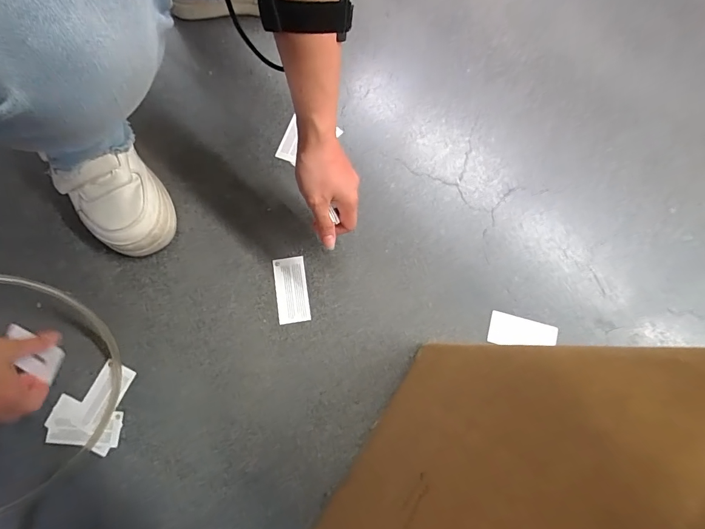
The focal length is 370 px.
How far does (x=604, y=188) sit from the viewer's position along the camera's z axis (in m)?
0.52

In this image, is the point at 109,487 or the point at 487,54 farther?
the point at 487,54

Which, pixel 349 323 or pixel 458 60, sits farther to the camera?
pixel 458 60

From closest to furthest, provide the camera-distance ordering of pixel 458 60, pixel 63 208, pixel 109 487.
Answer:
pixel 109 487
pixel 63 208
pixel 458 60

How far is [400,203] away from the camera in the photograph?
1.668ft

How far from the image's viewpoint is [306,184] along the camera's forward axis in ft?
1.22

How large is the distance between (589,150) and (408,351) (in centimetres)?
36.8

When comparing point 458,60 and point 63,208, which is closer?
point 63,208

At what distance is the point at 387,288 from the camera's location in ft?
1.58

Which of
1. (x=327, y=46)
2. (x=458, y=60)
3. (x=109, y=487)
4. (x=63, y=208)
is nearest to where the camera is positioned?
(x=327, y=46)

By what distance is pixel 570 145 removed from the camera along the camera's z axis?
1.707 feet

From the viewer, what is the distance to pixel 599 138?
0.51 m

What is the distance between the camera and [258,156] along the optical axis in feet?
1.71

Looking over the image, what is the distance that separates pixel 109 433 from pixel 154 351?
10.4 centimetres

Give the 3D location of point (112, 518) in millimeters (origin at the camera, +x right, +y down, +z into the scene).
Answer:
(-274, 289, 424)

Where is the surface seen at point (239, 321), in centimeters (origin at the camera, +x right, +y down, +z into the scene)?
(-14.3, 7.3, 47.2)

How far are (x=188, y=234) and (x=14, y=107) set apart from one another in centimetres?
32.4

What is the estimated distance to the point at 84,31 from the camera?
0.17 metres

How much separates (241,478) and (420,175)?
1.454 feet

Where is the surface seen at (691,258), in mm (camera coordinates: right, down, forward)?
(456, -9, 499)

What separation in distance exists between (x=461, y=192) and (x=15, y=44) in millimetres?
459

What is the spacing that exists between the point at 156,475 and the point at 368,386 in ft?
0.88

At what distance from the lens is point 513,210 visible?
0.51 m
